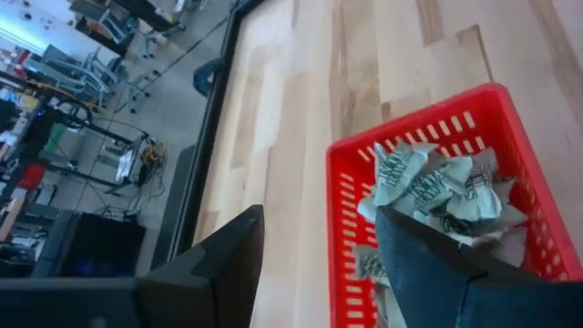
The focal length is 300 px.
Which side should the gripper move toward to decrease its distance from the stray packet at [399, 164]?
right
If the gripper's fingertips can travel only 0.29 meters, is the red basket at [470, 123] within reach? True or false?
true
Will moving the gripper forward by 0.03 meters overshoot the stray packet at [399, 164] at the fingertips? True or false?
false
